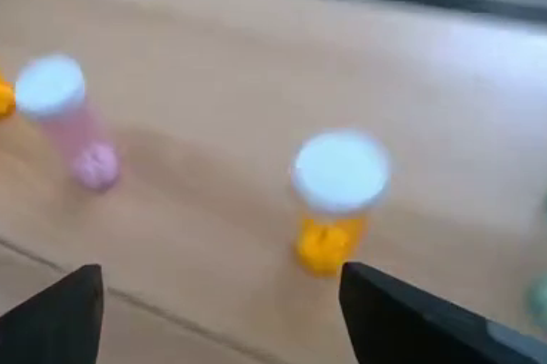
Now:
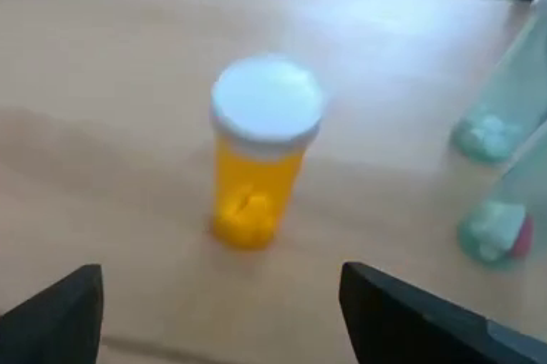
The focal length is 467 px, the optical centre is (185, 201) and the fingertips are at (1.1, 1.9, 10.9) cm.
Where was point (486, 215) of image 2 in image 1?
out of view
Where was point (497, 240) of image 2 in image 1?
out of view
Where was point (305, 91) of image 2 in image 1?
[373, 168]
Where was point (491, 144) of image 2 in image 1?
out of view
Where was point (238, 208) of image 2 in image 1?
[318, 239]
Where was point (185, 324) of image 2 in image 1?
[257, 326]
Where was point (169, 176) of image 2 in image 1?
[265, 203]
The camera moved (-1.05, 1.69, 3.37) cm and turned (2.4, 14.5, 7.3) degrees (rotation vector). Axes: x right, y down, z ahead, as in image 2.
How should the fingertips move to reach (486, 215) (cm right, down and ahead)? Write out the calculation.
In image 1: out of view, so can't triangulate
Estimated depth ≈ 15.1 cm
Right of the camera = (x − centre x) × depth / focal length = (486 − 185) × 15.1 / 467 = 9.7 cm
Down from the camera = (y − centre y) × depth / focal length = (215 − 201) × 15.1 / 467 = 0.5 cm
From the fingertips = (right, down, depth) − fingertips = (9.7, 0.5, 15.1) − (1.1, 1.9, 10.9) = (8.6, -1.4, 4.2) cm
If I closed now, would that point be between the fingertips? no
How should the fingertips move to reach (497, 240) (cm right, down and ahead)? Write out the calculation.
In image 1: out of view, so can't triangulate
Estimated depth ≈ 14.6 cm
Right of the camera = (x − centre x) × depth / focal length = (497 − 185) × 14.6 / 467 = 9.8 cm
Down from the camera = (y − centre y) × depth / focal length = (240 − 201) × 14.6 / 467 = 1.2 cm
From the fingertips = (right, down, depth) − fingertips = (9.8, 1.2, 14.6) − (1.1, 1.9, 10.9) = (8.7, -0.7, 3.7) cm
If I closed now, would that point be between the fingertips? no
